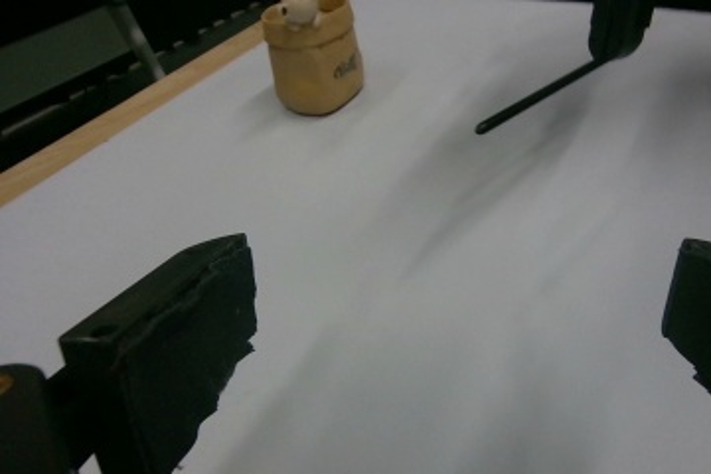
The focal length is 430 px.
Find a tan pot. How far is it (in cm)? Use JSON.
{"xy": [315, 54], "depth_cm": 34.6}
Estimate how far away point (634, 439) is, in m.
0.18
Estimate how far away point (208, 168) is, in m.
0.34
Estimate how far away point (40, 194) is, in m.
0.34
